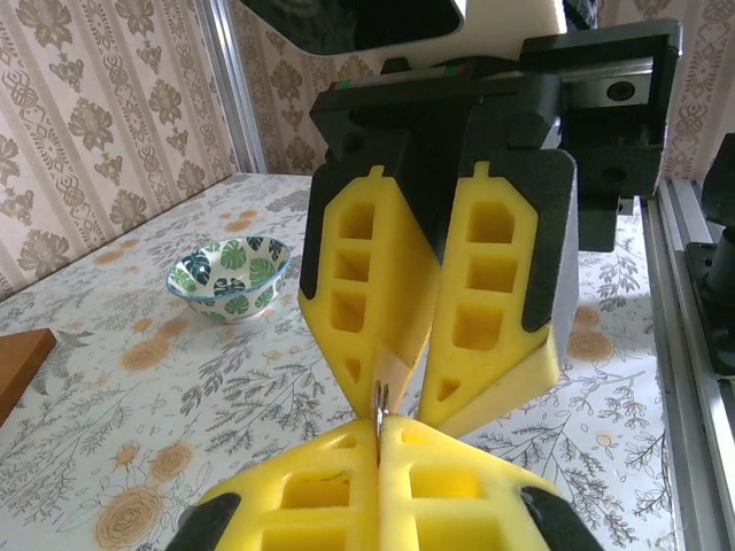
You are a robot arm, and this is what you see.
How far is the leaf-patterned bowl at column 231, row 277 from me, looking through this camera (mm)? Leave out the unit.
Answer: 496
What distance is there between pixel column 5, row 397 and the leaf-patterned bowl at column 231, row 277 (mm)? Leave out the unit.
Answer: 222
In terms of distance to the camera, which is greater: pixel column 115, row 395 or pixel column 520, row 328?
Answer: pixel column 115, row 395
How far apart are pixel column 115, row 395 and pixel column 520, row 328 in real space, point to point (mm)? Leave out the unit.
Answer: 394
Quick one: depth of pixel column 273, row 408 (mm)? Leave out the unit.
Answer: 351
